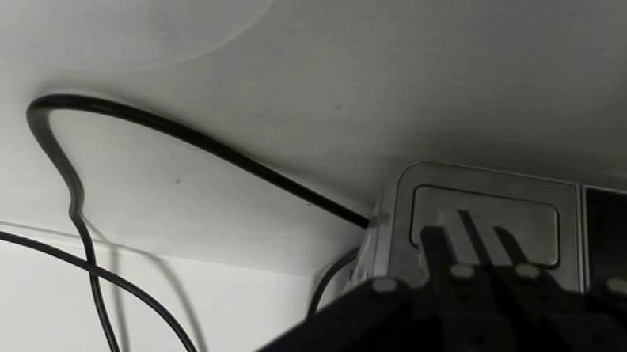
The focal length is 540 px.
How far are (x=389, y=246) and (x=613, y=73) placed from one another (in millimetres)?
100

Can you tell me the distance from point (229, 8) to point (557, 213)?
5.97 inches

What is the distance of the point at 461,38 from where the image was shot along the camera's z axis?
17.2cm

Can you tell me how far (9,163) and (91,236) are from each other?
15.4 centimetres

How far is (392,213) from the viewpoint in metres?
0.216

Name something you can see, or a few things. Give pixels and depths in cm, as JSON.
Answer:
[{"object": "wide rectangular button", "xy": [530, 217], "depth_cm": 21.4}]

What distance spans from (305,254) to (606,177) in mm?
254

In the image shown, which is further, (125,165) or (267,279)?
(267,279)

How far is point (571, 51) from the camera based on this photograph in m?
0.168

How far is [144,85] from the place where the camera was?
234 millimetres

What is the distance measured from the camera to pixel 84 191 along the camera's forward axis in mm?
380

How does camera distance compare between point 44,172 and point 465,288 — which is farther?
point 44,172

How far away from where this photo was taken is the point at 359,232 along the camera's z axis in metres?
0.369

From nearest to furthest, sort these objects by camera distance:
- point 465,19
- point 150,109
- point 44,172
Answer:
point 465,19 → point 150,109 → point 44,172

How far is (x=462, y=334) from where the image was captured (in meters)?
0.095

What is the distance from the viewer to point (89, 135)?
0.956ft

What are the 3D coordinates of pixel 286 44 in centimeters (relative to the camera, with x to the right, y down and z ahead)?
(-0.9, -4.6, 19.0)

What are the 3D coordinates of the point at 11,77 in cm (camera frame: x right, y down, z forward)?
(-13.0, -4.3, 24.6)
